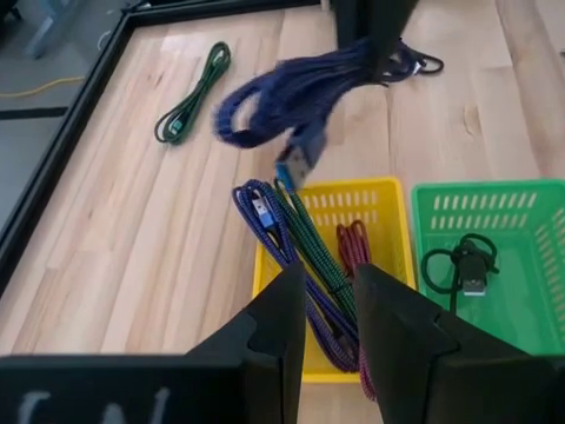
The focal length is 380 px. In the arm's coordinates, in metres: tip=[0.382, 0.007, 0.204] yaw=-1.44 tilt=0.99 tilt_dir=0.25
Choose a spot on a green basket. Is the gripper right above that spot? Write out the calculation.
Green basket: at (546, 306)
Spot straight below the gripper: (364, 408)
Error right in the picture ≈ 0.144 m
Error up in the picture ≈ 0.064 m
Picture right, in the arm's axes = (cos(yaw), sin(yaw)) = (cos(-1.44), sin(-1.44)) = (0.130, -0.991)
Picture up, in the arm's axes = (-sin(yaw), cos(yaw)) = (0.991, 0.130)
Move = error right × picture right + error up × picture up = 0.144 × (0.130, -0.991) + 0.064 × (0.991, 0.130) = (0.082, -0.134) m
New position = tip + move = (0.382, 0.007) + (0.082, -0.134) = (0.464, -0.127) m
Distance to move = √(0.082² + (-0.134)²) = 0.157 m
Lined up (within 0.02 m)? 0.157 ≥ 0.02, so no
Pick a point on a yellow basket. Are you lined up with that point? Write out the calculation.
Yellow basket: at (339, 201)
Spot straight below the gripper: (364, 408)
Error right in the picture ≈ -0.004 m
Error up in the picture ≈ 0.149 m
Picture right, in the arm's axes = (cos(yaw), sin(yaw)) = (cos(-1.44), sin(-1.44)) = (0.130, -0.991)
Picture up, in the arm's axes = (-sin(yaw), cos(yaw)) = (0.991, 0.130)
Move = error right × picture right + error up × picture up = -0.004 × (0.130, -0.991) + 0.149 × (0.991, 0.130) = (0.147, 0.023) m
New position = tip + move = (0.382, 0.007) + (0.147, 0.023) = (0.529, 0.030) m
Distance to move = √(0.147² + 0.023²) = 0.149 m
Lined up (within 0.02 m)? 0.149 ≥ 0.02, so no
